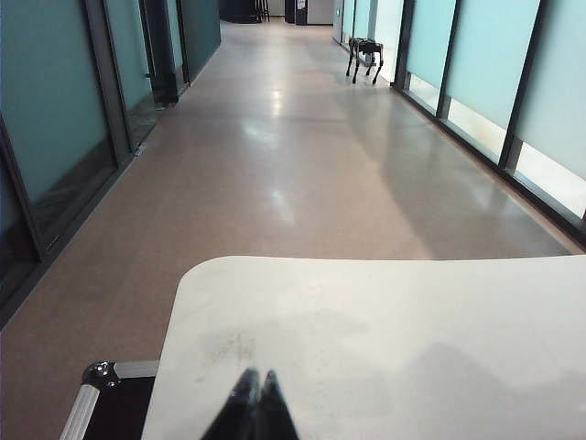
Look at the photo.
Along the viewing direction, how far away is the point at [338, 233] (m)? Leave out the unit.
1.84

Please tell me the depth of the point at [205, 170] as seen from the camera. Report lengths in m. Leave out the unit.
2.42

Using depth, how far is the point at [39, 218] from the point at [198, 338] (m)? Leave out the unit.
1.58

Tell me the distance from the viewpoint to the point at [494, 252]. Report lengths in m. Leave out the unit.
1.72

